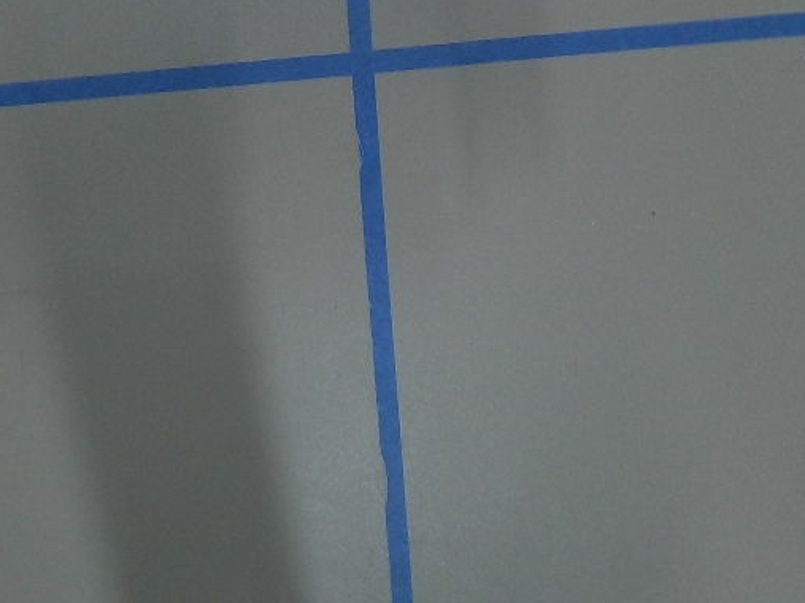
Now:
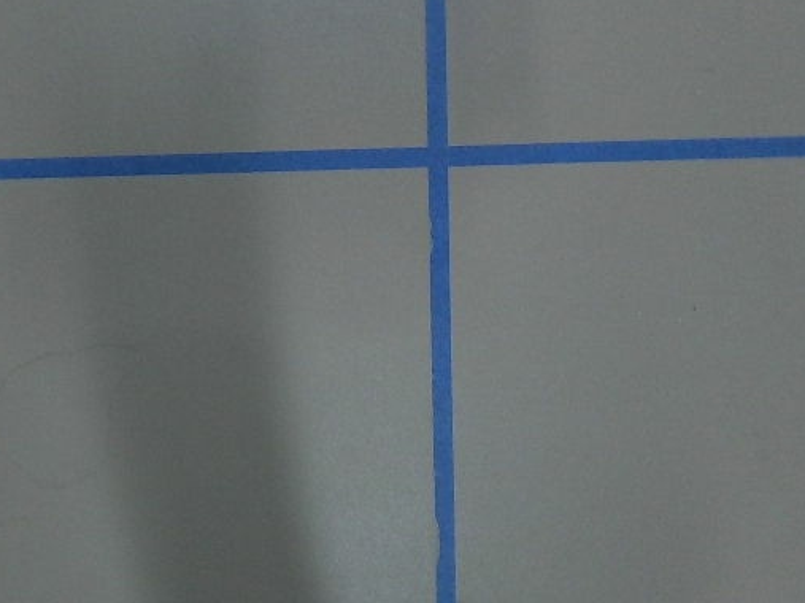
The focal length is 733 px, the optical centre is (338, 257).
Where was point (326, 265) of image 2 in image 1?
[247, 190]
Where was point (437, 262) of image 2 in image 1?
[368, 180]
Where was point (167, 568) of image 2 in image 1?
[100, 523]
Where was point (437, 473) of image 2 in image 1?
[381, 409]
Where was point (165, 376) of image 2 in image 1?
[83, 320]
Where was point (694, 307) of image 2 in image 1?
[654, 214]
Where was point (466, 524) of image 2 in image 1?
[415, 461]
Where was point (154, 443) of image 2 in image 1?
[76, 392]
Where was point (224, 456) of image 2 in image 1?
[152, 402]
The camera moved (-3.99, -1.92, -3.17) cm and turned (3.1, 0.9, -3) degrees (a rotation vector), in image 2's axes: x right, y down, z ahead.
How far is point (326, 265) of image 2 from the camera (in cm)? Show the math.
In image 1: (247, 190)
Lens distortion: small
With the camera's turn undone = (247, 190) rotated by (-3.1, -0.9, 3) degrees = (238, 225)
Shift in x = 238 − 326 = -88 px
Pixels from centre = 238 − 338 = -100 px
Depth = (focal length × move right − pixels from centre × move ahead) ÷ shift = (733 × (-3.99) − (-100) × (-3.17)) ÷ (-88) = (-2924.67 − 317) ÷ (-88) = -3241.67 ÷ (-88) = 36.8 cm
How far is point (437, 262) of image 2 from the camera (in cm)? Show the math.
In image 1: (368, 180)
Lens distortion: small
With the camera's turn undone = (368, 180) rotated by (-3.1, -0.9, 3) degrees = (359, 221)
Shift in x = 359 − 437 = -78 px
Pixels from centre = 359 − 338 = 21 px
Depth = (focal length × move right − pixels from centre × move ahead) ÷ shift = (733 × (-3.99) − 21 × (-3.17)) ÷ (-78) = (-2924.67 − (-66.57)) ÷ (-78) = -2858.1 ÷ (-78) = 36.6 cm
